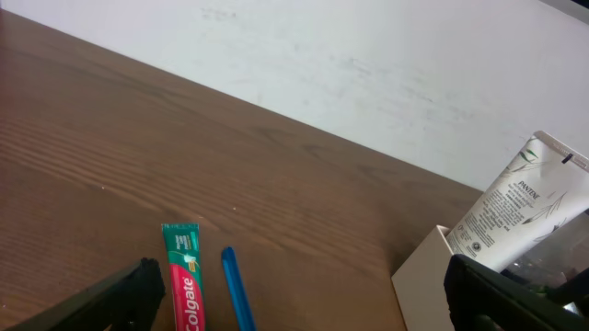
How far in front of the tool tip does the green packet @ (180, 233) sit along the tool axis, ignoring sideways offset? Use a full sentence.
The forward distance from the fingertips along the gripper's axis to the green packet is 5.8 inches.

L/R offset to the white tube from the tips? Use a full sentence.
I need to move sideways to line up with the white tube, and the move is 7.3 inches to the right.

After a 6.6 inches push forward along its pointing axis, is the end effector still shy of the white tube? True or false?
False.

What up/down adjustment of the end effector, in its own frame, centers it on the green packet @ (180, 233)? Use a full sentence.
In gripper coordinates, the vertical correction needed to align with the green packet @ (180, 233) is 4.1 inches down.

